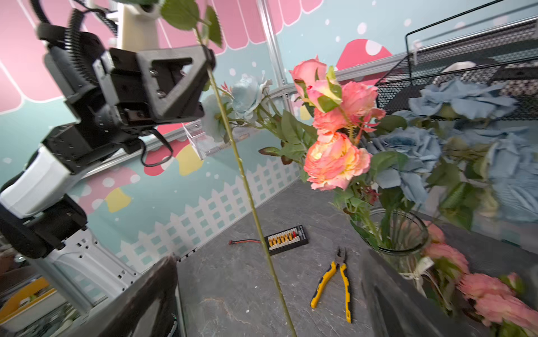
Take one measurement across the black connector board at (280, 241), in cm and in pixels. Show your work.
Physical span ≈ 13.5 cm
Opposite edges: (267, 246), (305, 233)
Span in the image = sqrt((305 - 267)^2 + (246 - 233)^2) = 40 px
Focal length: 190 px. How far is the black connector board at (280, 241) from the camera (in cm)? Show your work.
Distance = focal length * physical span / span in the image = 190 * 13.5 / 40 = 64.1 cm
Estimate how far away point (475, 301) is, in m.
0.343
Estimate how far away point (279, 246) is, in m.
0.619
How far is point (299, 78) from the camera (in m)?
0.274
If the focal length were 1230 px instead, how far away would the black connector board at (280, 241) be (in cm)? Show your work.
Distance = focal length * physical span / span in the image = 1230 * 13.5 / 40 = 415.1 cm
